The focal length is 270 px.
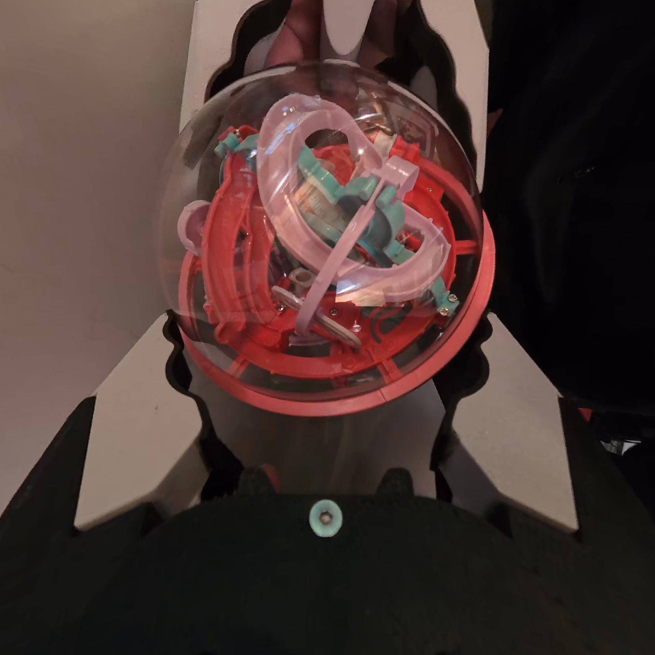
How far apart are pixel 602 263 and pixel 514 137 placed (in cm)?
15.3

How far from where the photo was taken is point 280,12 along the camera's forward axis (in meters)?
0.128

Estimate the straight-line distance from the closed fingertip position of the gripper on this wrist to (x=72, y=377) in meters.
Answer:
0.161

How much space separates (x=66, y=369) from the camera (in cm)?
16.4

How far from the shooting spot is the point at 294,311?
99 millimetres

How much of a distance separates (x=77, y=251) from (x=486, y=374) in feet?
0.731

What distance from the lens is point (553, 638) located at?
0.122 ft

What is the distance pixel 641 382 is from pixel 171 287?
373 mm

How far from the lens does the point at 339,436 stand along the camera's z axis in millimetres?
285

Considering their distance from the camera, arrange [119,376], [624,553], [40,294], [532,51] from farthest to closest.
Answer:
1. [532,51]
2. [40,294]
3. [119,376]
4. [624,553]

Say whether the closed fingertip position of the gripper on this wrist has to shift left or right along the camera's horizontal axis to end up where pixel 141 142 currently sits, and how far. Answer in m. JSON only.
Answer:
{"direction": "left", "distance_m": 0.121}

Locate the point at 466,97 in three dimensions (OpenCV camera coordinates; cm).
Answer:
(6.7, -11.1, 13.3)

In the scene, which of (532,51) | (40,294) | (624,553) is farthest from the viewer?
(532,51)

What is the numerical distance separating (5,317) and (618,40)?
18.50 inches

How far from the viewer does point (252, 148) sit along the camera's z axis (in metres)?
0.096

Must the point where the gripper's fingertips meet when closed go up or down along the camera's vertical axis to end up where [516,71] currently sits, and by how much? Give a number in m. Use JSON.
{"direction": "up", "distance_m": 0.257}

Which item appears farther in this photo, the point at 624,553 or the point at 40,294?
the point at 40,294

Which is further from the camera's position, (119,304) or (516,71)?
(516,71)

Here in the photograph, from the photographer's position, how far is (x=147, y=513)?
0.054 m

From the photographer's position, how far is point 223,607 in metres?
0.040

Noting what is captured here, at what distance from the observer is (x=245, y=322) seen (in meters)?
0.102

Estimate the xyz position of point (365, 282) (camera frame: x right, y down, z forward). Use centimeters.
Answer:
(1.3, -1.5, 9.2)

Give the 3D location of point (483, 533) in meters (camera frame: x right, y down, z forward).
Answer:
(0.027, 0.035, 0.047)

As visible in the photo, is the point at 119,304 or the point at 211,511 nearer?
the point at 211,511

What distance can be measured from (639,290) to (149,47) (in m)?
0.410

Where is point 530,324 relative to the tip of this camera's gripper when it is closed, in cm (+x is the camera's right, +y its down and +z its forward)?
(22.6, 1.2, 15.4)

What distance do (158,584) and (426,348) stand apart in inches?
3.74
